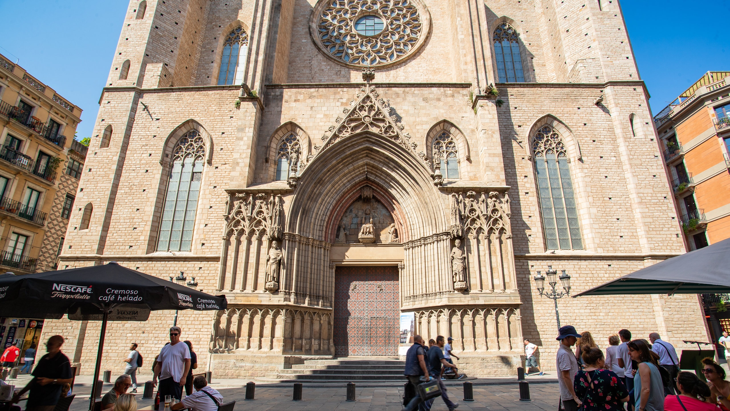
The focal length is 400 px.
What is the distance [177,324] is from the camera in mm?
13727

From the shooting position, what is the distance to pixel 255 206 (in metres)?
14.0

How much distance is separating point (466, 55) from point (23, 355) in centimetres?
2684

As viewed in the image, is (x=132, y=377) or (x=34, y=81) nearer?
(x=132, y=377)

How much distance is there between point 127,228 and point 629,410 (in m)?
16.1

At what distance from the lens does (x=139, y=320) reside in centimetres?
773

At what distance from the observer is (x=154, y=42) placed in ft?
59.2

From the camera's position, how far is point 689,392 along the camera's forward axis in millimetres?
3549

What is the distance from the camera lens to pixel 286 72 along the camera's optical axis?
19984 millimetres

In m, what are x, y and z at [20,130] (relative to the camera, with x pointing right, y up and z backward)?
(-18.26, 3.98, -21.05)

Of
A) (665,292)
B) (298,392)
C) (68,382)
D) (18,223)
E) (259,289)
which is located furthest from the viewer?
(18,223)

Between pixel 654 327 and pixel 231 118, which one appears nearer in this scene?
pixel 654 327

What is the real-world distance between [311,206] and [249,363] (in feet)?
18.5

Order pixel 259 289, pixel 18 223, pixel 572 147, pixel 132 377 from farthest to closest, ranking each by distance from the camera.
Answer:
pixel 18 223
pixel 572 147
pixel 259 289
pixel 132 377

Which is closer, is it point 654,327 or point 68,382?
point 68,382

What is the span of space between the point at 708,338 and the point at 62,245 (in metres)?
31.0

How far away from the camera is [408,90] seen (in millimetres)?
16281

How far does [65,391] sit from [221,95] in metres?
13.9

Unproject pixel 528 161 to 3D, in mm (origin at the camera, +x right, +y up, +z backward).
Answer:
(6439, 1709, -15609)

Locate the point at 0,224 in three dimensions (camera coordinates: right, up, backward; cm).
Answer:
(-1820, -95, -1986)

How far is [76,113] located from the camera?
24.9 m

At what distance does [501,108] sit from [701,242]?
49.3 feet

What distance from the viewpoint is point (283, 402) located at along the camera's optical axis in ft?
26.0
